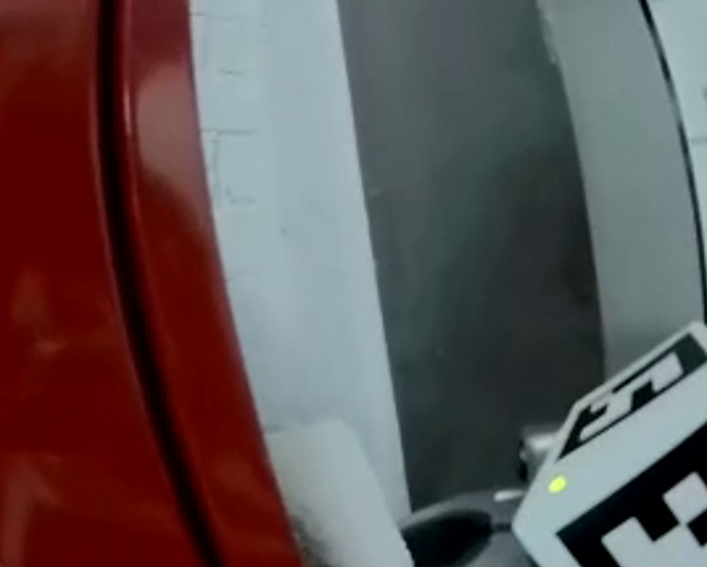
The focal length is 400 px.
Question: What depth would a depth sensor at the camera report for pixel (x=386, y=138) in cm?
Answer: Roughly 34.6 cm.

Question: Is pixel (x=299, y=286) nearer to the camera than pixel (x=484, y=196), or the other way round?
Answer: Pixel (x=484, y=196), I think.

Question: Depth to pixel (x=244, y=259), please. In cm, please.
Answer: 32.5 cm from the camera.

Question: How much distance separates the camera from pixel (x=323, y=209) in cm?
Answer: The camera is 35.5 cm from pixel (x=323, y=209).

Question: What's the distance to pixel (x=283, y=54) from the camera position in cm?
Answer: 37.1 cm, roughly.

